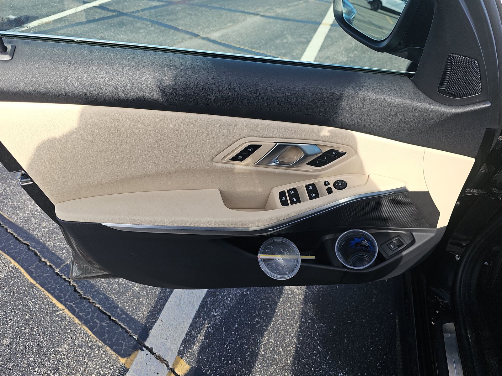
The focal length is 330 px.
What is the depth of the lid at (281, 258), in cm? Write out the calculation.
Edges: (257, 257), (300, 257)
Actual size ≈ 9.8 cm
Apparent size = 300 - 257 = 43 px
Distance from the camera = focal length * actual size / apparent size = 330 * 9.8 / 43 = 75.2 cm
